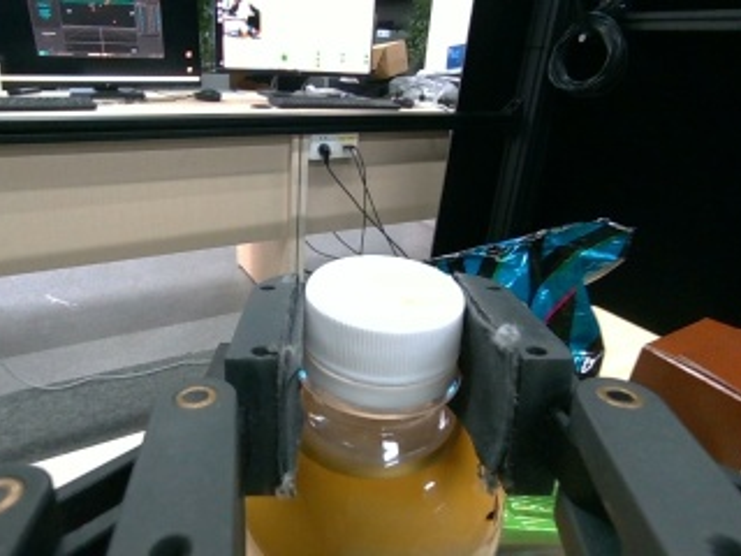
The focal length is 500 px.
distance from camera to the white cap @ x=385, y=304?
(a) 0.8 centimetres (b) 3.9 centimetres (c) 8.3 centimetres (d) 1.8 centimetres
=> (c) 8.3 centimetres
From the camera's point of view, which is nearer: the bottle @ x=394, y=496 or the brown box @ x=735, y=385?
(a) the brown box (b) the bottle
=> (b) the bottle
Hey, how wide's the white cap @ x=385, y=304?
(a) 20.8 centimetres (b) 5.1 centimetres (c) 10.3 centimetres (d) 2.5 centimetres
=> (d) 2.5 centimetres
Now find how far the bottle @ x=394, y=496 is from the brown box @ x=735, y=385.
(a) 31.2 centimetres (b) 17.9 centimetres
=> (b) 17.9 centimetres
